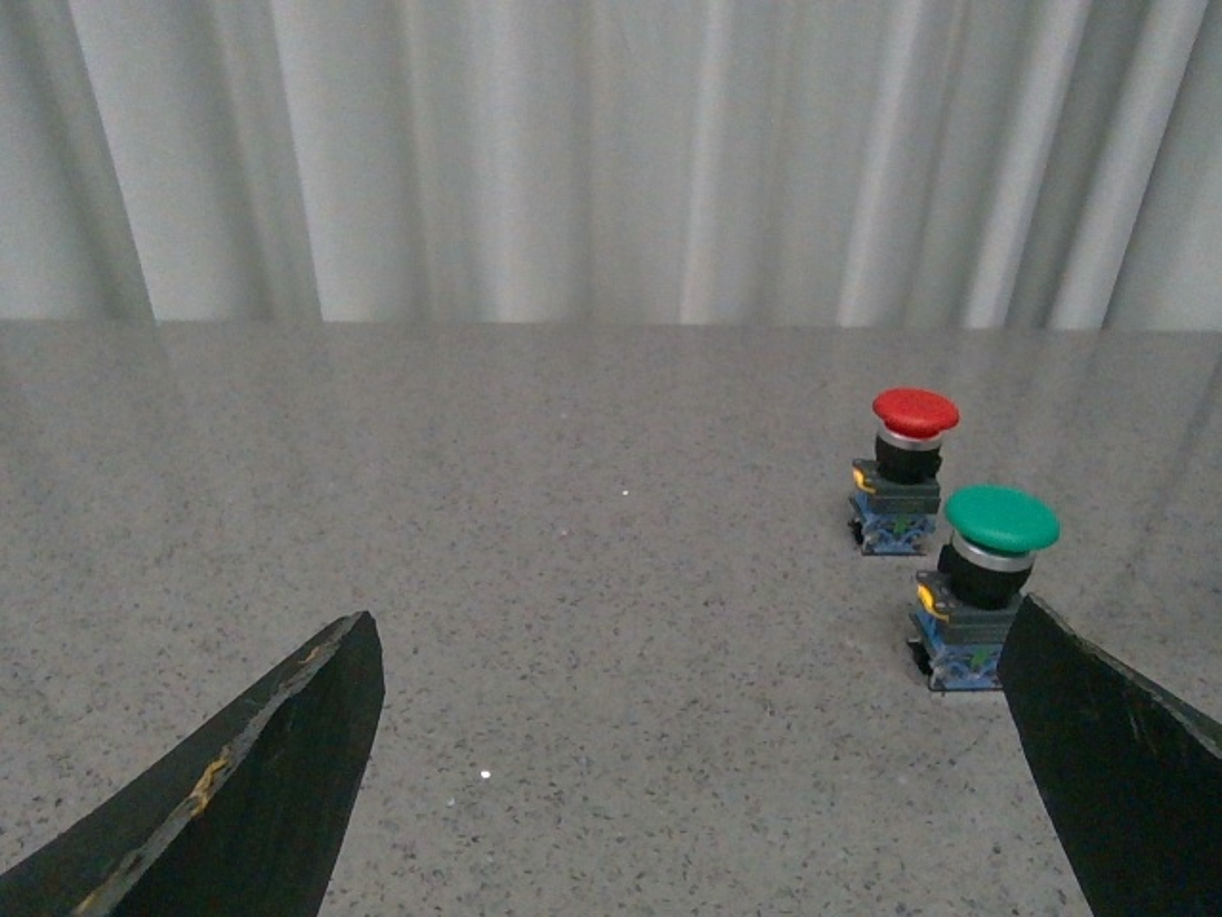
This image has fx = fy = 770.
### The green button at x=1003, y=520 is how far from the camera, in millimetres? No need to be exact. Just the number.
269

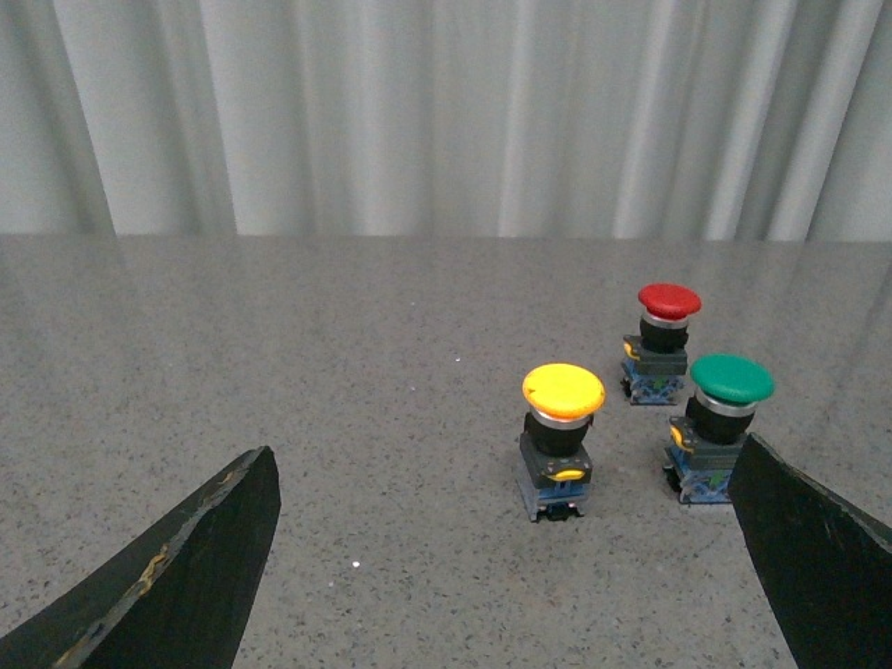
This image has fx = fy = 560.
### The red-capped button at x=666, y=300 is how far from the camera, in millimetres? No need to be exact. Just the number.
346

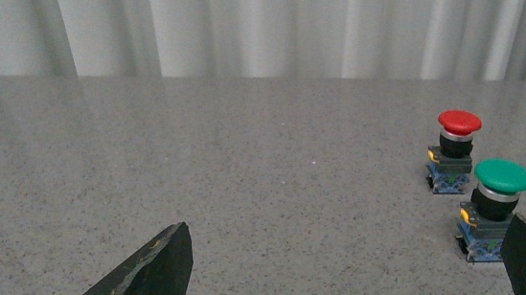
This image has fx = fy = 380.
### The green button at x=499, y=174 is how far from the camera, in millimetres? No need to be exact. Just the number.
271

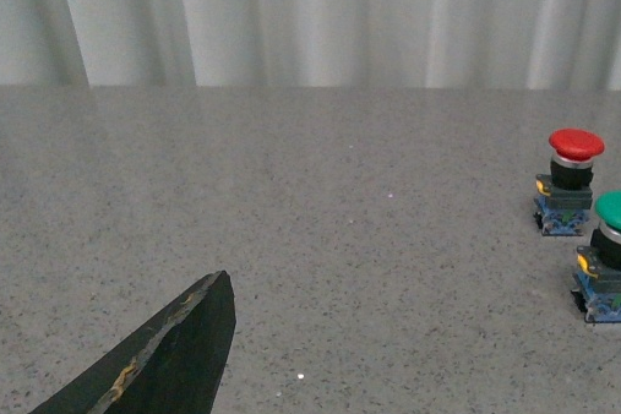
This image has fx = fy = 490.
### The red-capped button is how far from the camera, in millimetres? No need to be exact. Just the number.
342

